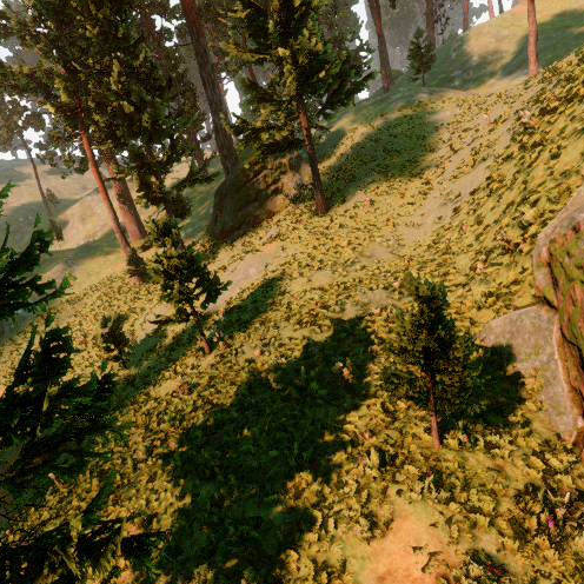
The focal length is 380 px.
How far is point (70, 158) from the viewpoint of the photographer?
3246 cm

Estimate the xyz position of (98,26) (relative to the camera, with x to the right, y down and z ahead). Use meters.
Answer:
(-12.31, -16.76, 23.24)

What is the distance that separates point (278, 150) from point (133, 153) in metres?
9.77

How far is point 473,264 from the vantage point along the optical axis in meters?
14.2

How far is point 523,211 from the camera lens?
12.0 m

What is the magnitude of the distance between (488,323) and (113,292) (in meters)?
30.2

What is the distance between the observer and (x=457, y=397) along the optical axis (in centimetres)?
669

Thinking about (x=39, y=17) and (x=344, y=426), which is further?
(x=39, y=17)

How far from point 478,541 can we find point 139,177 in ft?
86.9

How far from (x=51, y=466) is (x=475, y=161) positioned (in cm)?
2063

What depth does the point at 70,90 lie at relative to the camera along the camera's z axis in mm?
26983

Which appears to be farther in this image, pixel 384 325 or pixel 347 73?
pixel 347 73

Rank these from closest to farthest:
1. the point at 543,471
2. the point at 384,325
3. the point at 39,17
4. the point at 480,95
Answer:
the point at 543,471
the point at 384,325
the point at 39,17
the point at 480,95

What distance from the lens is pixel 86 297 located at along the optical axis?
32536 millimetres

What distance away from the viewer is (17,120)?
53910 millimetres

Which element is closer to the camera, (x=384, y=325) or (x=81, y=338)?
(x=384, y=325)

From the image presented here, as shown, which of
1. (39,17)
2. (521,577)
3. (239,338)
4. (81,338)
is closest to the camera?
(521,577)

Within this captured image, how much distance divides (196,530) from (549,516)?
687cm

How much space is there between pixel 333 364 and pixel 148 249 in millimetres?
34489

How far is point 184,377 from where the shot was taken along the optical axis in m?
16.2

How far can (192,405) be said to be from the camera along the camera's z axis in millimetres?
12946

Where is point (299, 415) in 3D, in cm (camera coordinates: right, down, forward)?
(16, 320, 976)

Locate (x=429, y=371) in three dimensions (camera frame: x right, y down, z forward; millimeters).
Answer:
(2515, 1488, 7211)
